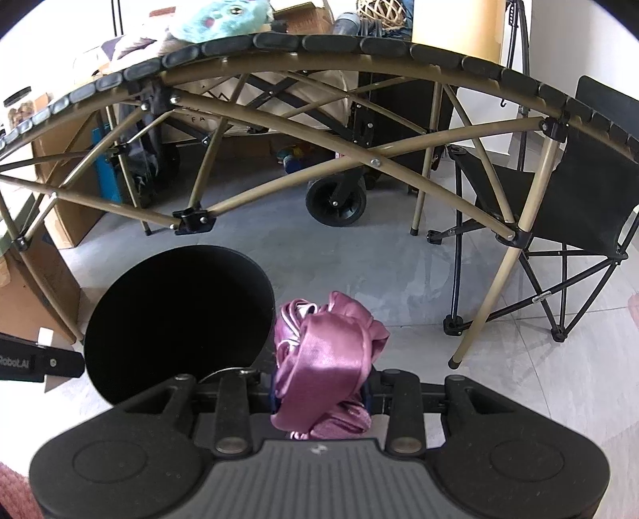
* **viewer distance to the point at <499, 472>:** 4cm.
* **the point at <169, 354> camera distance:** 41cm.
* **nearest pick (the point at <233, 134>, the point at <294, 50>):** The point at <294, 50>.
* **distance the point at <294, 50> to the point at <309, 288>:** 56cm.
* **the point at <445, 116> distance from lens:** 75cm.
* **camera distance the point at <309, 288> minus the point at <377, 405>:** 58cm.
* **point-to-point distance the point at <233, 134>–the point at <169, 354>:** 60cm.
